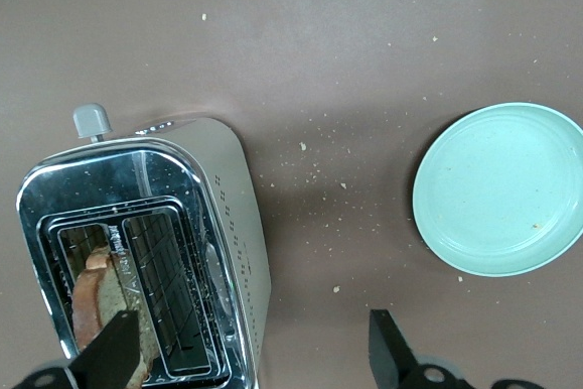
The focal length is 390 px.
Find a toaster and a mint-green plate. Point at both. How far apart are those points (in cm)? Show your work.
Toaster: pixel (161, 196), depth ≈ 27.8 cm
Mint-green plate: pixel (505, 191), depth ≈ 44.3 cm
Difference across the image ≈ 34.3 cm
Depth difference = 44.3 - 27.8 = 16.5 cm
Distance = √(difference across the image² + depth difference²) = √(34.3² + 16.5²) = 38.1 cm
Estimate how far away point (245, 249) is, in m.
0.352
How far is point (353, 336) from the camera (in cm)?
50.2
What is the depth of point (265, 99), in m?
0.440
